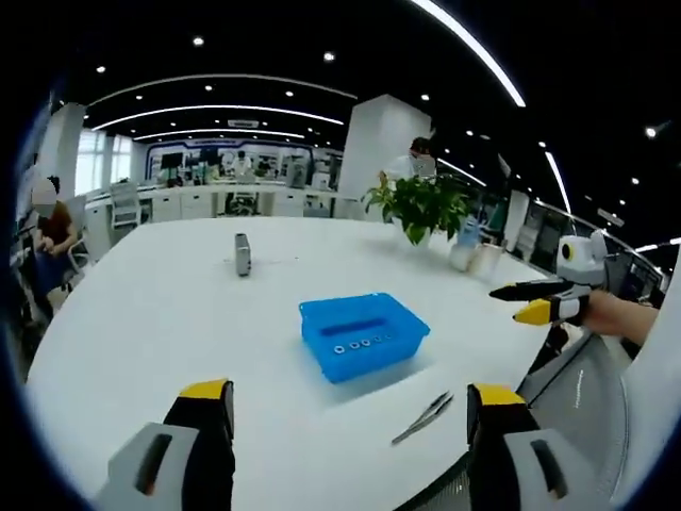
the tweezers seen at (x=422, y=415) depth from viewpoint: 0.227 m.
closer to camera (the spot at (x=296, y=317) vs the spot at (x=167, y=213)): The spot at (x=296, y=317).
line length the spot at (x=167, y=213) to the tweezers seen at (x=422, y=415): 2.774 m.
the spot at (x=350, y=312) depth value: 0.375 m.
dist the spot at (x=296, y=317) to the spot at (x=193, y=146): 6.104 m.
